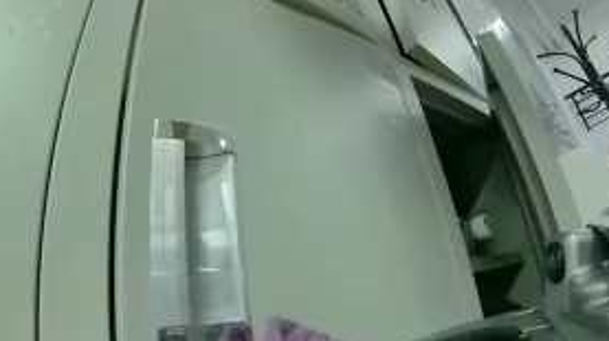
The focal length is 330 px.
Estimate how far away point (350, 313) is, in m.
0.185
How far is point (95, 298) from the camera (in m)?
0.125
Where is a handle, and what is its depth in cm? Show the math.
Pixel: (198, 267)
Endpoints: (150, 241), (238, 233)
Apparent span = √((238 − 150)² + (241 − 233)²) = 88 px
Actual span ≈ 4.0 cm
Distance = focal length × actual span ÷ apparent span = 330 × 4.0 ÷ 88 = 15.0 cm
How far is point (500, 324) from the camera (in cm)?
13.0
